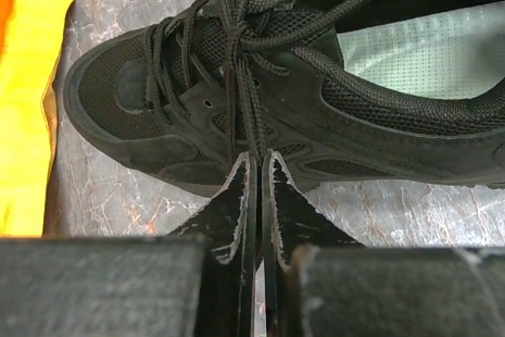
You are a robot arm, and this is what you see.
> Follow the gripper's pointing line: does it get within 1 inch of the shoe at (438, 66)? Reply YES or NO.
NO.
> What is the projected distance from the fingertips to the shoe at (438, 66) along the approach direction (inches)?
2.1 inches.
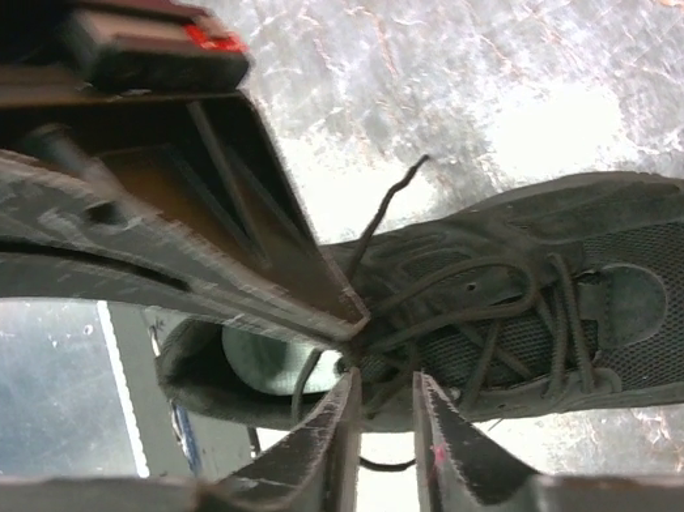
> Follow the gripper's pointing line: does it get within 2 inches of the shoe at (610, 288)? Reply YES or NO.
NO.
> What is the projected distance from the fingertips to the shoe at (610, 288) along the approach direction (inches)?
1.6 inches.
